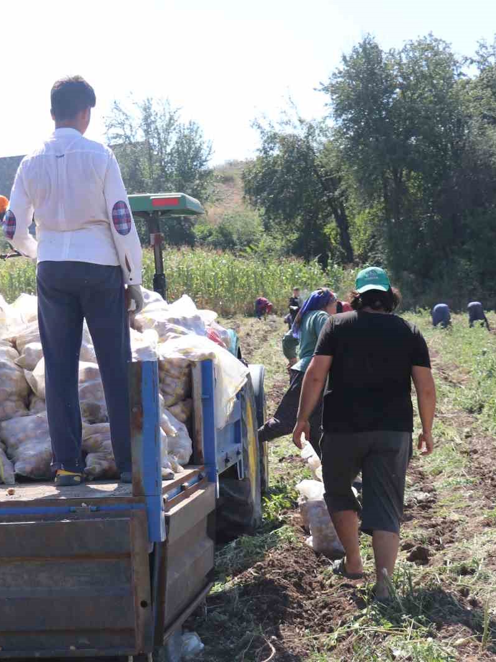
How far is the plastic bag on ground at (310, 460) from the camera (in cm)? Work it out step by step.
Edges: (302, 443), (322, 476)
Actual size ≈ 29.8 cm
Apparent size = sqrt((322 - 302)^2 + (476 - 443)^2) = 39 px
Focal length ≈ 880 px
Depth = focal length * actual size / apparent size = 880 * 29.8 / 39 = 672.4 cm
